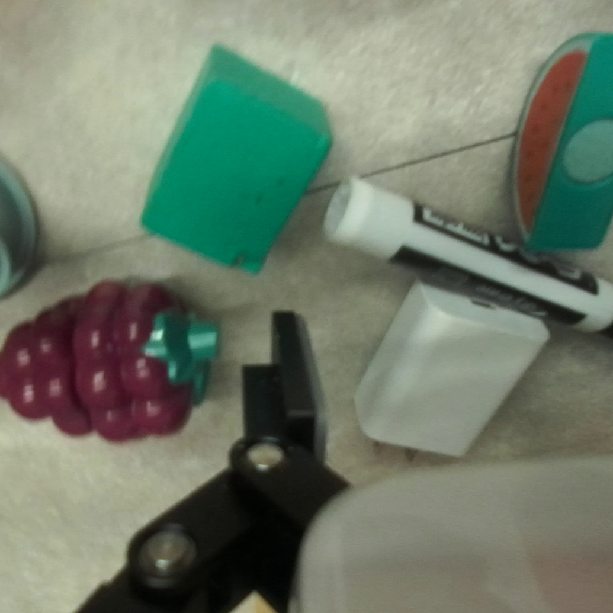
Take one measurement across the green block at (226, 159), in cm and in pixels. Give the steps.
True span ≈ 3.3 cm
Edges: (171, 133), (302, 196)
Span in pixels = √((302 - 171)² + (196 - 133)²) = 145 px
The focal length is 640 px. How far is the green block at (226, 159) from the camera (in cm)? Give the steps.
Distance from the camera = focal length · true span / span in pixels = 640 · 3.3 / 145 = 14.6 cm
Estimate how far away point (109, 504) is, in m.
0.264
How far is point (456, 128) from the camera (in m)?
0.174
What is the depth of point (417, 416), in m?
0.203
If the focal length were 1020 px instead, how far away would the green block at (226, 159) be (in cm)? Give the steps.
Distance from the camera = focal length · true span / span in pixels = 1020 · 3.3 / 145 = 23.2 cm
